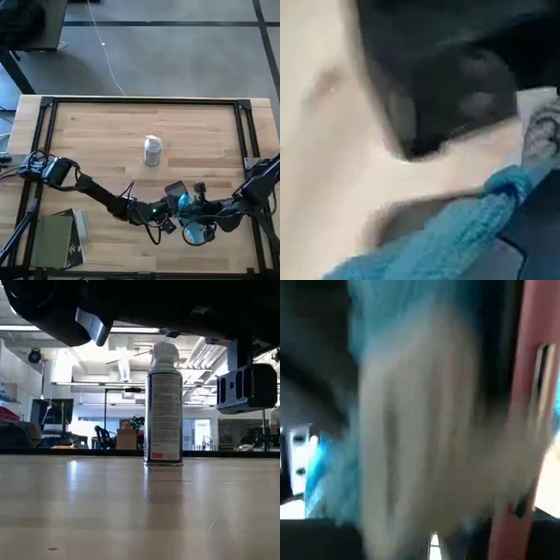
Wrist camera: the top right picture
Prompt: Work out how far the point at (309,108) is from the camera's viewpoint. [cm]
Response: 30.4 cm.

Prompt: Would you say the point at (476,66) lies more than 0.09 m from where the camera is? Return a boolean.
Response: True

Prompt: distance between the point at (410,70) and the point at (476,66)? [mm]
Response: 16 mm.

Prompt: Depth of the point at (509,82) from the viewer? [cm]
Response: 13.9 cm.

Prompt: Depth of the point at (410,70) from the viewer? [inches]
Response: 5.1 in.

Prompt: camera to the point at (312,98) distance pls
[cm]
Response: 30.7 cm.

